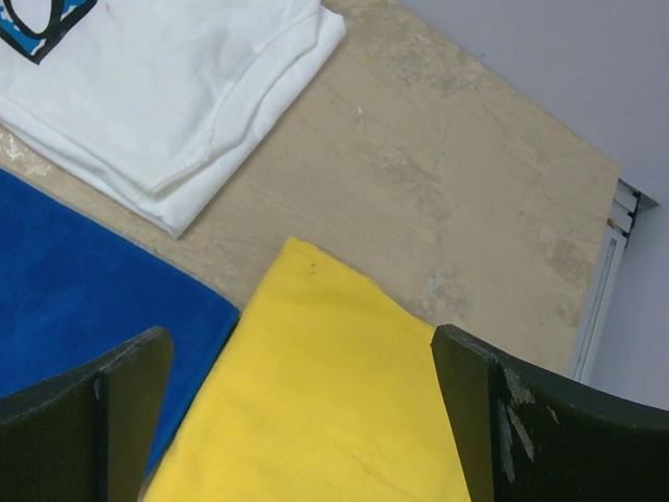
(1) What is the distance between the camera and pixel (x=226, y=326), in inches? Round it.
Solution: 12 in.
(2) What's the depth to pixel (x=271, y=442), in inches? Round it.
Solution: 12 in.
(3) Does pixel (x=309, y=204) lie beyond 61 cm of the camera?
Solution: No.
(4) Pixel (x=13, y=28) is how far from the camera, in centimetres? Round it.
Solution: 31 cm.
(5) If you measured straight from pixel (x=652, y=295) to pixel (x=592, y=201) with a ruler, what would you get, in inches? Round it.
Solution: 4 in.
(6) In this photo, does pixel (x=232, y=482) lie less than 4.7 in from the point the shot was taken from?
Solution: No.
